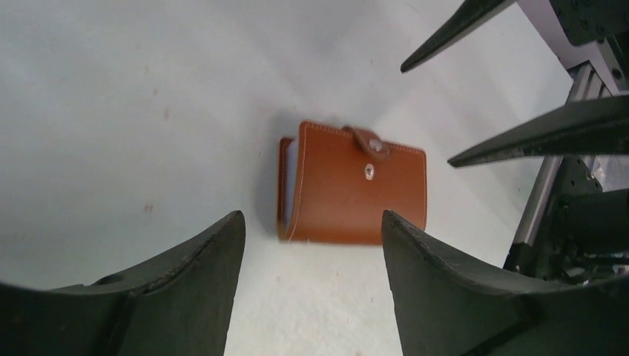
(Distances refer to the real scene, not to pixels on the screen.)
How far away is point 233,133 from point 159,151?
47 millimetres

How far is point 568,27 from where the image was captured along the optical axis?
0.158 metres

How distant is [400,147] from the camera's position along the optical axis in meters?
0.233

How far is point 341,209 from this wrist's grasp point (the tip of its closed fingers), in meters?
0.056

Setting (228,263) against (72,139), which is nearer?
(228,263)

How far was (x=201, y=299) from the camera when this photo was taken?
0.301 feet

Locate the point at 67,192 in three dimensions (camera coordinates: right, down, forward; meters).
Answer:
(-0.127, 0.007, 0.162)

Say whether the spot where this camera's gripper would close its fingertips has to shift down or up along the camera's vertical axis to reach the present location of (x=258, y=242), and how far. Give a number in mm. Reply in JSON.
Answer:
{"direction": "down", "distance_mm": 22}

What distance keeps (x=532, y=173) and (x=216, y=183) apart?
1.134ft

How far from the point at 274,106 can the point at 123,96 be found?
9.4 centimetres

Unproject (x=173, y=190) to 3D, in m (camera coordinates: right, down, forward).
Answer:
(-0.083, 0.007, 0.185)

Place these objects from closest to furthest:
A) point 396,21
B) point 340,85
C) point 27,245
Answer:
1. point 27,245
2. point 340,85
3. point 396,21

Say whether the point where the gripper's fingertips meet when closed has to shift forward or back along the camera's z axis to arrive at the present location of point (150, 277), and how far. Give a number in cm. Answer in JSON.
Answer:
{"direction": "back", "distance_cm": 7.6}

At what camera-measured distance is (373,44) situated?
291 mm

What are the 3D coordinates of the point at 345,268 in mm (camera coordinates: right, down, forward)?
(20, 62, 223)

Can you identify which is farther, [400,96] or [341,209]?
[400,96]

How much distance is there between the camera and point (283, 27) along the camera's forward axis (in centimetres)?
25.0

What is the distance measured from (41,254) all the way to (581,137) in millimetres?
250

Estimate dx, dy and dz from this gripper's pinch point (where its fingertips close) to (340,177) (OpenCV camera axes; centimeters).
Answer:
(1.7, -1.9, 5.6)

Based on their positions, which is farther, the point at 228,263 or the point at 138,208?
the point at 138,208

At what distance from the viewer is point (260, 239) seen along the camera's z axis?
20.1cm

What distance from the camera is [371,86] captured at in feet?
0.908

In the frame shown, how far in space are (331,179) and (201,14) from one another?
0.482 ft

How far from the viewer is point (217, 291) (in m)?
0.107

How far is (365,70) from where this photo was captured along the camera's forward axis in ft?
0.914

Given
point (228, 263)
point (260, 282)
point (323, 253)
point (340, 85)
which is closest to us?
point (228, 263)
